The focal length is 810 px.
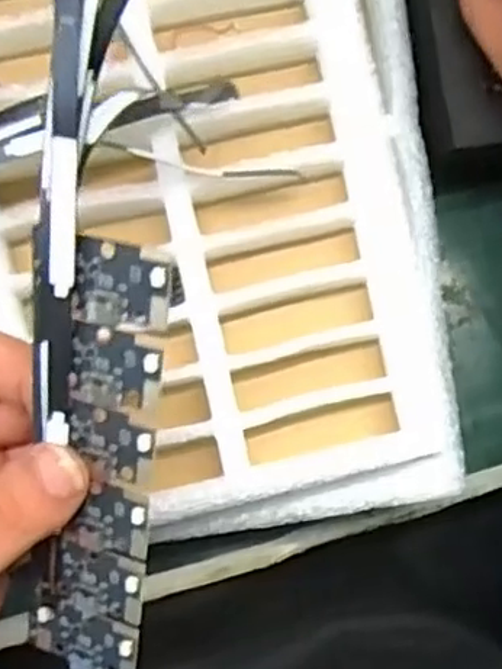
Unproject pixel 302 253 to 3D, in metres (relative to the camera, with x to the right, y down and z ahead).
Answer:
(0.023, -0.033, 0.362)

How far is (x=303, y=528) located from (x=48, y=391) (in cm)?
22.8

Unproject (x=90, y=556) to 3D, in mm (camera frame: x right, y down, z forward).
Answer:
(-48, 67, 237)

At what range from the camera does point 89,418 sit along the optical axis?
0.227 meters

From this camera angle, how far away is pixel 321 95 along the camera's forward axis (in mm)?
365

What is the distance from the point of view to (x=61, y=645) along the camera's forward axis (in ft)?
0.808

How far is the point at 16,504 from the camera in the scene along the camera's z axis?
0.215 metres

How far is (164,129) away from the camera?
0.356m

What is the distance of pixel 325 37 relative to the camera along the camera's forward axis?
36.5 cm

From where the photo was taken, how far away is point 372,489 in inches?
13.94

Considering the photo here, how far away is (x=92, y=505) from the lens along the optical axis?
23.2cm

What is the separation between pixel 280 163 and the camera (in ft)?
1.171

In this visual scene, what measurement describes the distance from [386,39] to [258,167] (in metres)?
0.096

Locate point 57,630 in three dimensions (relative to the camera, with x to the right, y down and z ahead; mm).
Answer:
(-61, 94, 246)
